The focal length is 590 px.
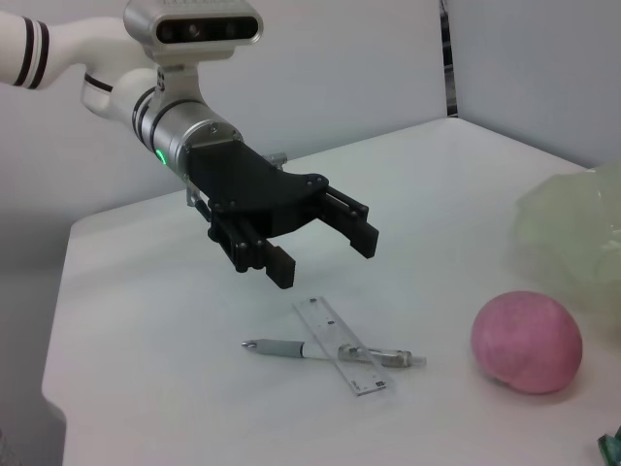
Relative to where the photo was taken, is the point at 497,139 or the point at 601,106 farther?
the point at 497,139

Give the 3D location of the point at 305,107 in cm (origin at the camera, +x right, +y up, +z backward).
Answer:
(-1.8, 19.4, -89.5)

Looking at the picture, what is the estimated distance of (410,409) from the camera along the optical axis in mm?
392

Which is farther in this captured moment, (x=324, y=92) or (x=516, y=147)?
(x=324, y=92)

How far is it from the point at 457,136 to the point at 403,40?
0.168 metres

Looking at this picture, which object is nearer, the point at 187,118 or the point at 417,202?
the point at 187,118

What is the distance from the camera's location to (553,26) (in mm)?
677

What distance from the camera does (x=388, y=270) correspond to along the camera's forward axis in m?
0.557

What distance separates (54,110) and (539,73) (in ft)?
2.052

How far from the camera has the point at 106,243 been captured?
2.420 ft

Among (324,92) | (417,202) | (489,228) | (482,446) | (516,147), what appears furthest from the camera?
(324,92)

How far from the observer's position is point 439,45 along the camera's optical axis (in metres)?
0.903

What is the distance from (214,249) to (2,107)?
0.355 metres

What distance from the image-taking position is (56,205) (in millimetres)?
835

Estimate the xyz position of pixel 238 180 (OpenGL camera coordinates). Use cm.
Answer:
(-5.2, 3.6, -39.1)

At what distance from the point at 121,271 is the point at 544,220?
1.451ft

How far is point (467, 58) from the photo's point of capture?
88.2 cm

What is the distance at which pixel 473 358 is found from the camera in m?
0.426

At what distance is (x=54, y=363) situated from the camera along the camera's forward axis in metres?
0.516

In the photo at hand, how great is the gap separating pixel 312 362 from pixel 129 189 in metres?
0.518

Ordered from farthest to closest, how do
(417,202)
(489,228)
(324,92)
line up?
1. (324,92)
2. (417,202)
3. (489,228)

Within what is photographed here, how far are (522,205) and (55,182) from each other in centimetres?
62.5

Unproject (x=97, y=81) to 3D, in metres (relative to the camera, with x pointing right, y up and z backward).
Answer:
(-0.188, 0.132, -0.509)
